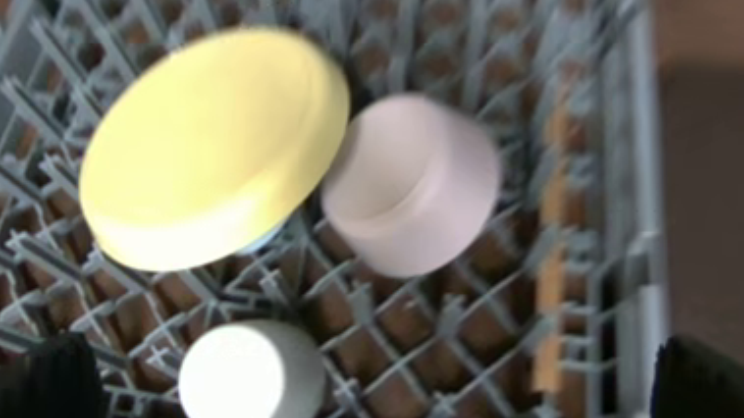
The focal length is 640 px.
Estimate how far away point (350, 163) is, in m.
0.401
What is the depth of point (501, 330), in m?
0.432
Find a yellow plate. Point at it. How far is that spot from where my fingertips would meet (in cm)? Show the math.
Where the fingertips would meet: pixel (359, 372), depth ≈ 9.5 cm
Yellow plate: pixel (218, 134), depth ≈ 37.7 cm
Forward = object depth - fingertip depth = 37.7 - 9.5 = 28.2 cm
Right of the fingertips ≈ -8.6 cm
Down from the fingertips ≈ -4.1 cm
Total distance = √(forward² + right² + down²) = √(28.2² + (-8.6)² + (-4.1)²) = 29.8 cm
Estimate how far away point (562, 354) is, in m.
0.419
